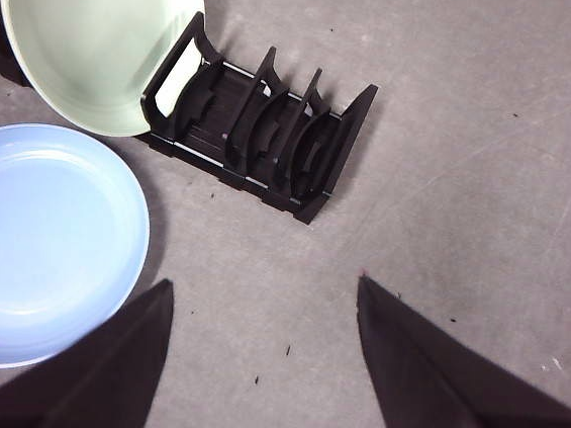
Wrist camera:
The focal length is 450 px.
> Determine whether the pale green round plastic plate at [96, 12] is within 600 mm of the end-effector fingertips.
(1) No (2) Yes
2
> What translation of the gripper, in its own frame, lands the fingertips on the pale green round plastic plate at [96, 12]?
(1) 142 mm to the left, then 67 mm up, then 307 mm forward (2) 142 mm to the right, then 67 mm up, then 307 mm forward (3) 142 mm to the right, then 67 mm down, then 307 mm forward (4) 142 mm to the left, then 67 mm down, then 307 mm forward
1
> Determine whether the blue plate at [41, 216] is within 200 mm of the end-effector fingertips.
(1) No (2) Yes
1
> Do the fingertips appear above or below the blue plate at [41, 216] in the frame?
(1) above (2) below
2
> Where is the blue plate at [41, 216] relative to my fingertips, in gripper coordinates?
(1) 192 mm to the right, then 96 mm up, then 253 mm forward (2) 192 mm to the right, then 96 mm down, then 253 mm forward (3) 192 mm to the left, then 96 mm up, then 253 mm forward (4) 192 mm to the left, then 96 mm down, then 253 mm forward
4
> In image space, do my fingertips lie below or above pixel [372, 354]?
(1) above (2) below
1
